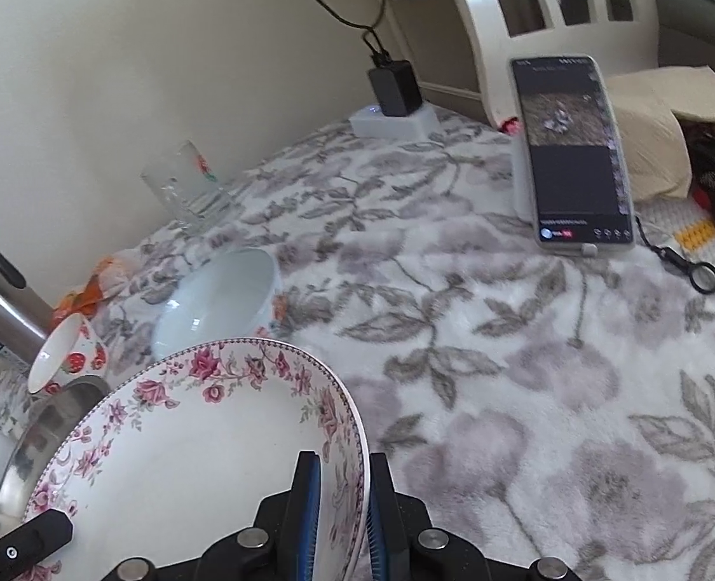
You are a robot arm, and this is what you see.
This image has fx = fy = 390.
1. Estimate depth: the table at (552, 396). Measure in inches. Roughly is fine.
7
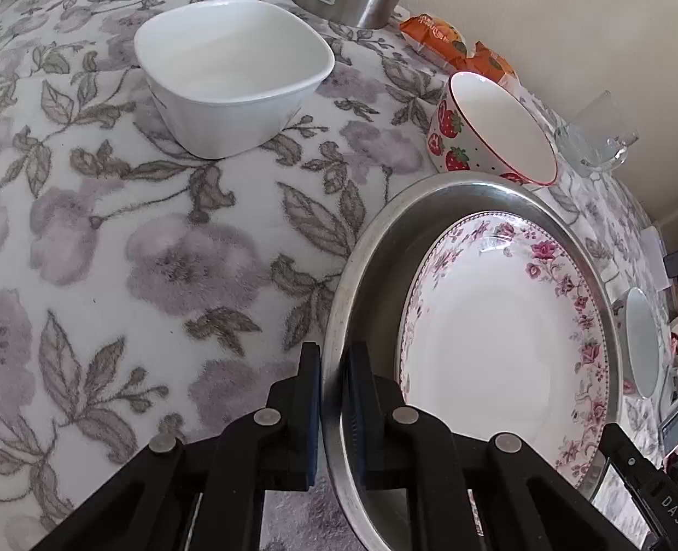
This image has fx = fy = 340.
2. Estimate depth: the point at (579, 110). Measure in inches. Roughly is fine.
17
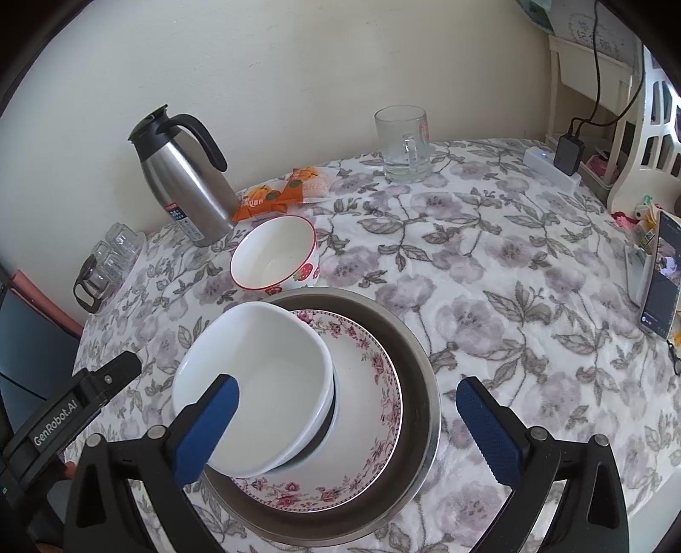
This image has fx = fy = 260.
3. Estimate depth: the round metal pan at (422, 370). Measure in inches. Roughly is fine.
7
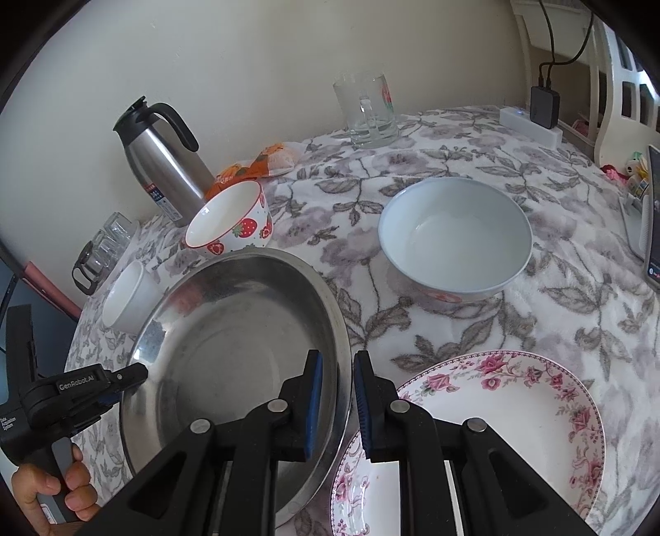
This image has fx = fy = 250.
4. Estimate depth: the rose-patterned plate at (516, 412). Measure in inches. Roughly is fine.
5
